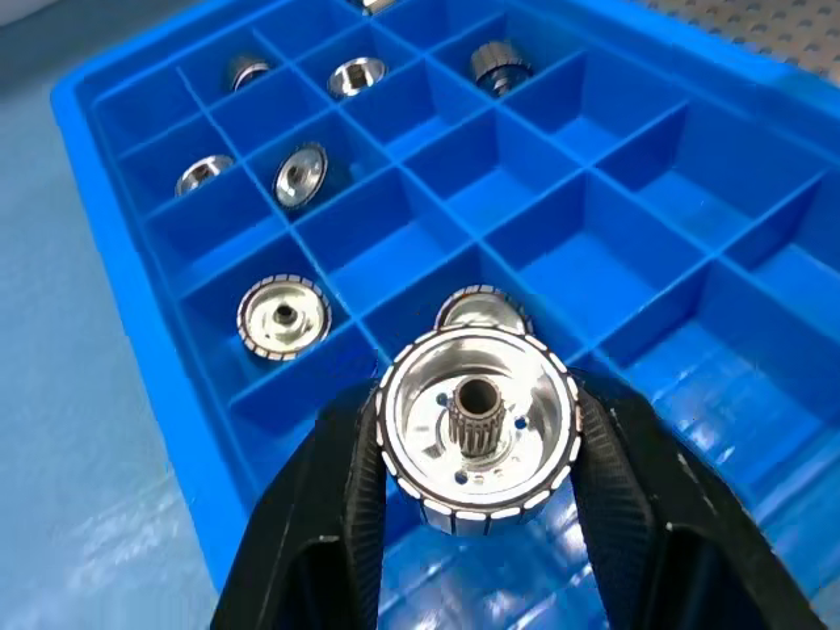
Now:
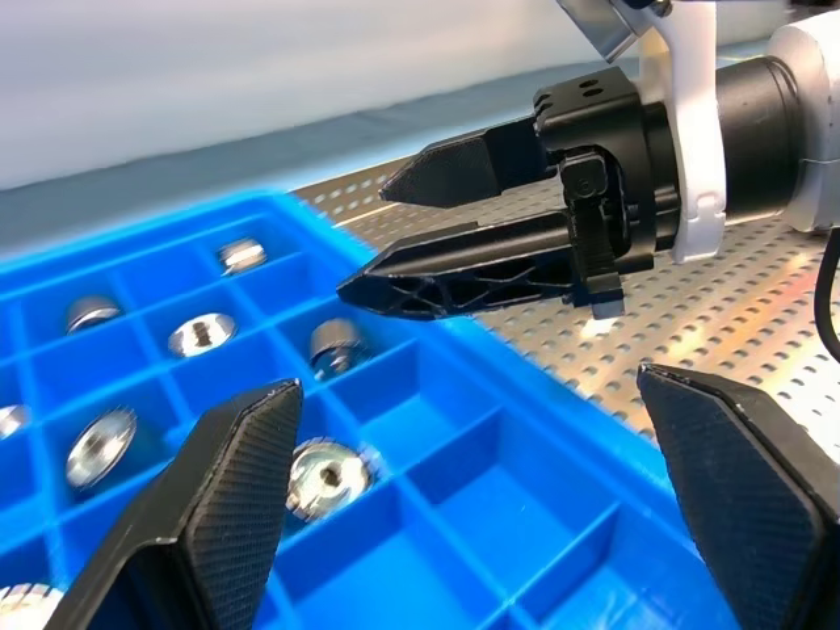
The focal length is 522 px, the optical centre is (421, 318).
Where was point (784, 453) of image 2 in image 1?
on the gripper
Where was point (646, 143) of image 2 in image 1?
out of view
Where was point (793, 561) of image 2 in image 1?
on the gripper
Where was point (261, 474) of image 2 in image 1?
on the gripper
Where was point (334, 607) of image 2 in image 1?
[532, 285]
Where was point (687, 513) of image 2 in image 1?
on the gripper
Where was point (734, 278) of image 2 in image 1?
out of view
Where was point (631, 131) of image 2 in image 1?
out of view
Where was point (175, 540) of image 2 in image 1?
on the gripper
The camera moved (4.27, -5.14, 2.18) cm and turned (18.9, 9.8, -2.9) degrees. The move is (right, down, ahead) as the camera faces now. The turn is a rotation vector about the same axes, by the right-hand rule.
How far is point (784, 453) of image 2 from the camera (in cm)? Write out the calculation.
Same point in image 1: it moves with the camera, so can't triangulate
Depth ≈ 6.6 cm
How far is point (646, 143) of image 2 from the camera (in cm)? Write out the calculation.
Same point in image 1: out of view, so can't triangulate
Depth ≈ 14.2 cm
